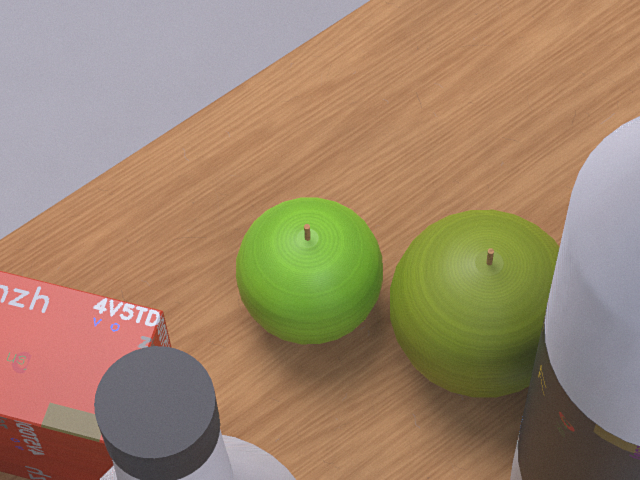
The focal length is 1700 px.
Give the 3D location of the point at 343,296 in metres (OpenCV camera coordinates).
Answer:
(0.010, 0.024, 0.714)

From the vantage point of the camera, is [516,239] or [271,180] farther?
[271,180]

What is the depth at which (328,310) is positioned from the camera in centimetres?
71.5

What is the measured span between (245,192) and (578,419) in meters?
0.262

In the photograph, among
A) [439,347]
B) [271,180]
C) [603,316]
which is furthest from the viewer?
[271,180]

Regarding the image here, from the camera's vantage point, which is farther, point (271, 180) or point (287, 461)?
point (271, 180)

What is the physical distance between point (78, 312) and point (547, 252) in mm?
194

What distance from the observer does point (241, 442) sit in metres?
0.527

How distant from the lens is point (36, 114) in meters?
1.562

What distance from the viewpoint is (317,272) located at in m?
0.710

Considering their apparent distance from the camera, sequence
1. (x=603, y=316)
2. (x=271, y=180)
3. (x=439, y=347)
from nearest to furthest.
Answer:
1. (x=603, y=316)
2. (x=439, y=347)
3. (x=271, y=180)

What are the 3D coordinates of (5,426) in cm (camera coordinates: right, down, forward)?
(-12.5, 7.4, 67.5)

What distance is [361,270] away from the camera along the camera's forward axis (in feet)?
2.356

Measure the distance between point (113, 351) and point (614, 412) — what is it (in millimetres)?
218

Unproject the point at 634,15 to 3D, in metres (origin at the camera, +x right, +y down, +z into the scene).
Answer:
(0.155, -0.111, 0.838)

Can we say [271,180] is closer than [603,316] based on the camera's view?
No

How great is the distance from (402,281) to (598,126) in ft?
0.516

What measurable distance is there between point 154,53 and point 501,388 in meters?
0.946

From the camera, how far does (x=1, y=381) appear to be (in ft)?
2.206

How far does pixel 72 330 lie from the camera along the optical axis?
68.2cm

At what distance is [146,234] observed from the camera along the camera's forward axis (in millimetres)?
785

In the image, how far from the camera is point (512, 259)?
0.693 m

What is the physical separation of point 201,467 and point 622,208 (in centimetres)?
15.0
